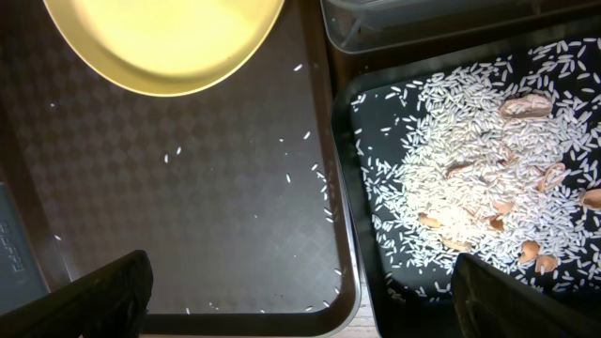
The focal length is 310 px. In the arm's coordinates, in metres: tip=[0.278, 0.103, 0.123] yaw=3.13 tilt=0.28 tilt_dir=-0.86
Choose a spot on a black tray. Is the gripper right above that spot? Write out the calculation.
Black tray: pixel (416, 318)
Spot straight below the gripper: (333, 177)
Offset right in the image ≈ 0.066 m
Offset up in the image ≈ -0.107 m
Image right, in the arm's axes = (cos(yaw), sin(yaw)) = (cos(3.13), sin(3.13)) = (-1.000, 0.012)
Image up, in the arm's axes = (-sin(yaw), cos(yaw)) = (-0.012, -1.000)
Move = offset right × image right + offset up × image up = 0.066 × (-1.000, 0.012) + (-0.107) × (-0.012, -1.000) = (-0.065, 0.108) m
New position = tip + move = (0.278, 0.103) + (-0.065, 0.108) = (0.213, 0.211) m
Length of the move = √((-0.065)² + 0.108²) = 0.126 m
Lined up (within 0.02 m)? 0.126 ≥ 0.02, so no
